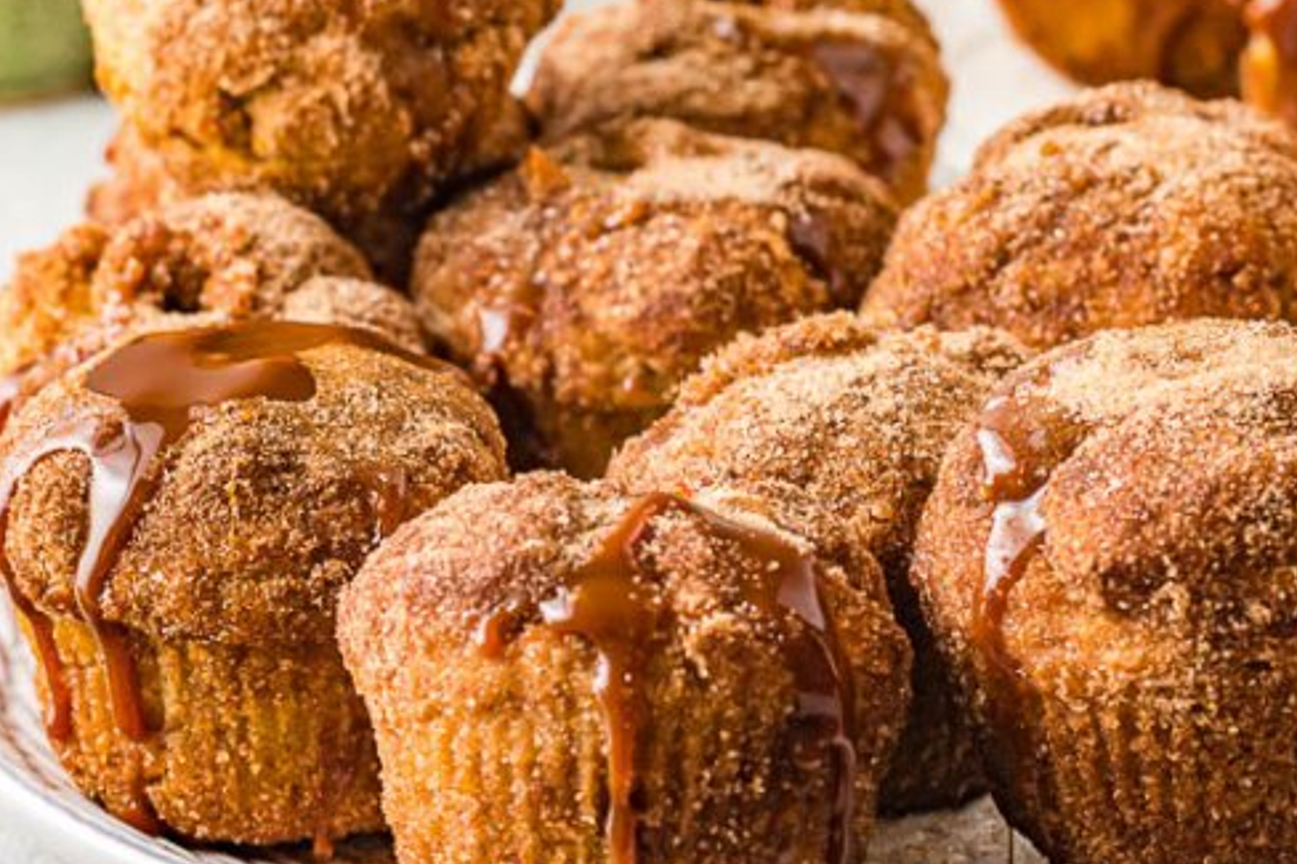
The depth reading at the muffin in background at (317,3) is 65.4 cm.
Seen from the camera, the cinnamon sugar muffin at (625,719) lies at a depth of 51.7 cm.
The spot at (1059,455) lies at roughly 54.8 cm from the camera.
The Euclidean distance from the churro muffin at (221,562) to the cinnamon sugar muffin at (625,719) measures 7.2 cm.
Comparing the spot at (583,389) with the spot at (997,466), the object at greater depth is the spot at (583,389).
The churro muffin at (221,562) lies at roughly 56.2 cm from the camera.
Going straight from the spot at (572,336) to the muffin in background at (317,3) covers 6.6 cm.
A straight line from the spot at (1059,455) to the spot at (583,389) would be 11.0 cm long.
